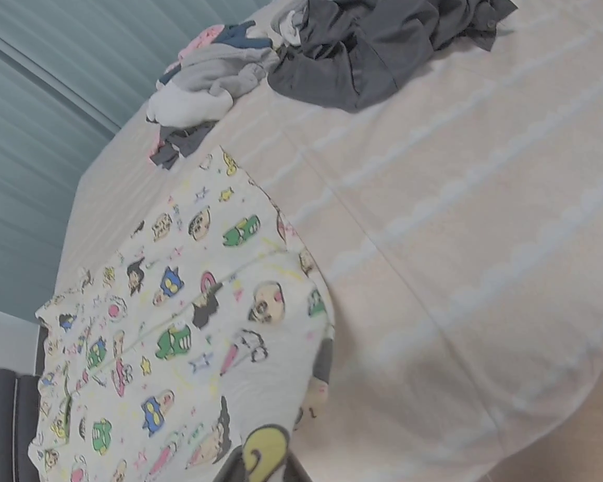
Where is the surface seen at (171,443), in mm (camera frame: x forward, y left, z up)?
(183, 117, -184)

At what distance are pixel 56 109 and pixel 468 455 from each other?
1.786 metres

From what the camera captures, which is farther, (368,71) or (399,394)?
(368,71)

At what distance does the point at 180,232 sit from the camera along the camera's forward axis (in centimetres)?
35.2

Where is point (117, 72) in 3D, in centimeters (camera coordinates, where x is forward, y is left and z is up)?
(108.7, 85.5, 90.1)

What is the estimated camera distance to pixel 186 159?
48.2 cm

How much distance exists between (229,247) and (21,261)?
6.645 ft

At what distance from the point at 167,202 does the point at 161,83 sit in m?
0.378

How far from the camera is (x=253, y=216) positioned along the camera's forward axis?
0.987ft

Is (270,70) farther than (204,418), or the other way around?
(270,70)

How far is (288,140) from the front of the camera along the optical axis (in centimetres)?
35.4

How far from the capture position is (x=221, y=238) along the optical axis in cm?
30.5

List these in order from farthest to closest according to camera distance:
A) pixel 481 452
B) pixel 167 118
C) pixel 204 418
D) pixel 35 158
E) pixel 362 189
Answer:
pixel 35 158 → pixel 167 118 → pixel 362 189 → pixel 204 418 → pixel 481 452

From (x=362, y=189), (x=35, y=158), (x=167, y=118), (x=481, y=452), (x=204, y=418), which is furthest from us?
(x=35, y=158)

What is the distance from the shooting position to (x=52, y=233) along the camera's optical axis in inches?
51.53

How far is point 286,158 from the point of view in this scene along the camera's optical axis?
0.336 metres

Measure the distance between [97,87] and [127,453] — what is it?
5.171 ft

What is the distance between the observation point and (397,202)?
233mm

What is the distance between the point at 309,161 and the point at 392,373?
23.5 centimetres

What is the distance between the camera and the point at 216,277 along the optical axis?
0.270 m

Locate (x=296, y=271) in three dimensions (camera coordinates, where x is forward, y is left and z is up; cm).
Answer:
(22.2, 0.3, -2.4)

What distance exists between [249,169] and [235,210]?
71mm

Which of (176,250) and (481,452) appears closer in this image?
(481,452)
